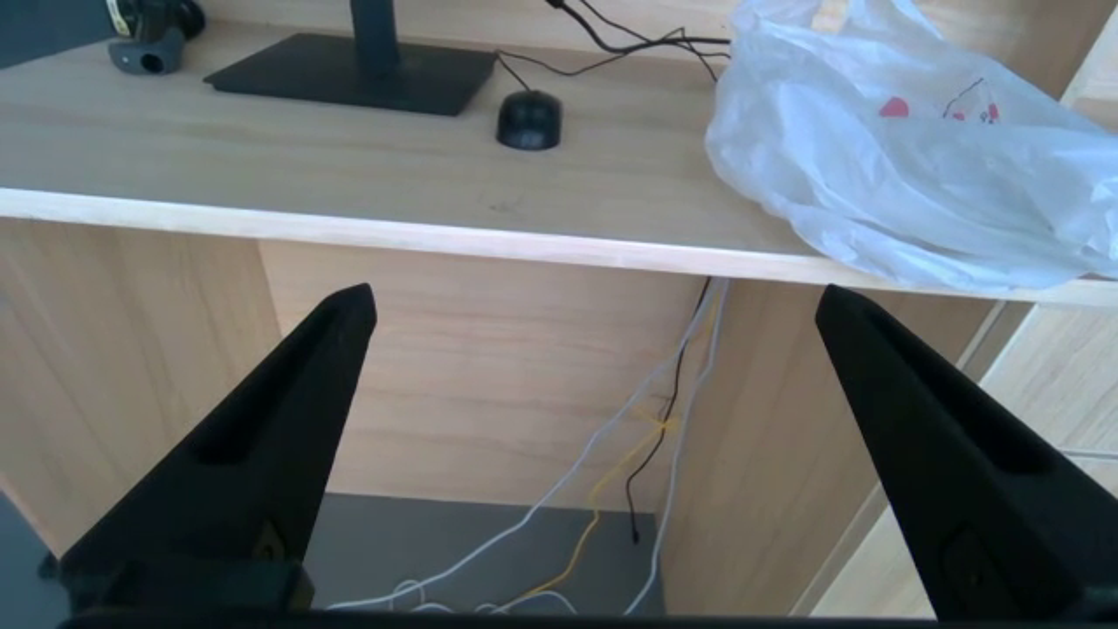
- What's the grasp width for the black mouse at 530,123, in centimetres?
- 4.9 cm.
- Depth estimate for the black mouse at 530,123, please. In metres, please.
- 0.441 m.
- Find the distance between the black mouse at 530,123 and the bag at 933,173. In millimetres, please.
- 274 mm.
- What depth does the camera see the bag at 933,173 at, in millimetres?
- 276 mm.
